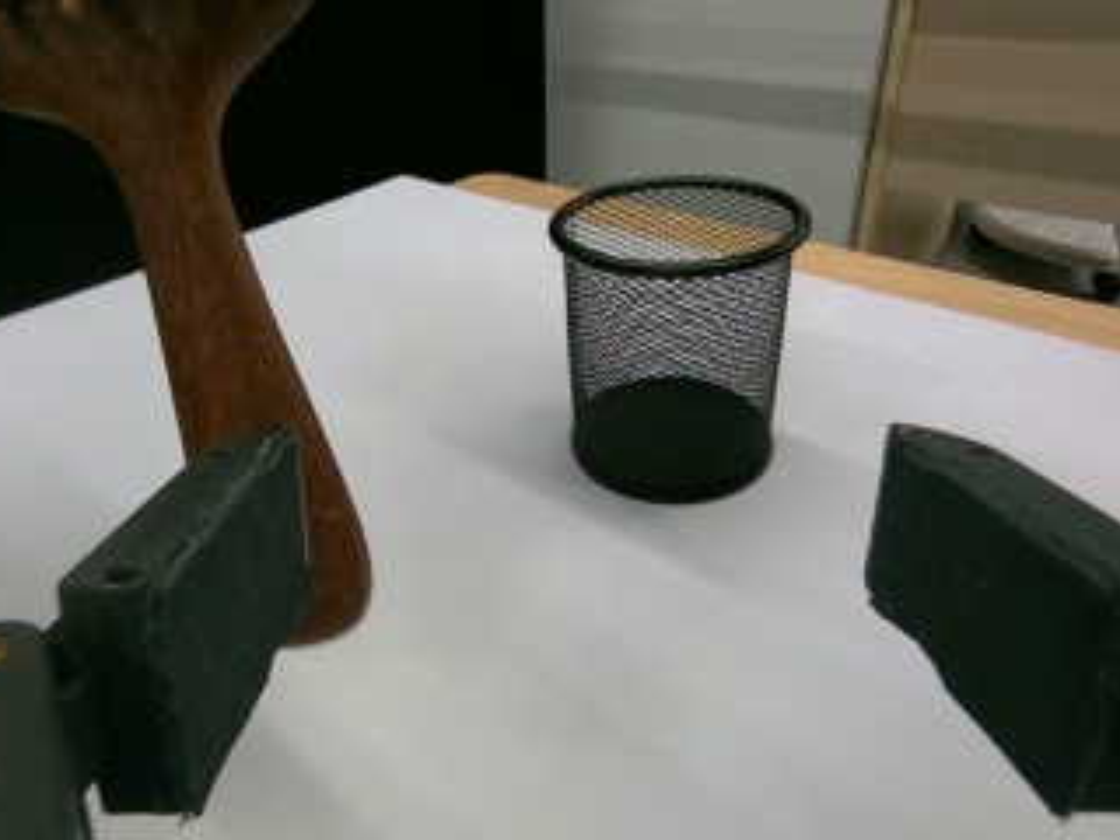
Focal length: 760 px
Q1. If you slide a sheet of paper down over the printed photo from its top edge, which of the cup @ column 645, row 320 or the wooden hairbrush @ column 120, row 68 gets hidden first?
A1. The wooden hairbrush

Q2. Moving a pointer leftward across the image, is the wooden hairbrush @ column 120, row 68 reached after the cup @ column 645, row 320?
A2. Yes

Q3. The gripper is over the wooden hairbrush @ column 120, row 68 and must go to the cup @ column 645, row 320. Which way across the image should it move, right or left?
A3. Right

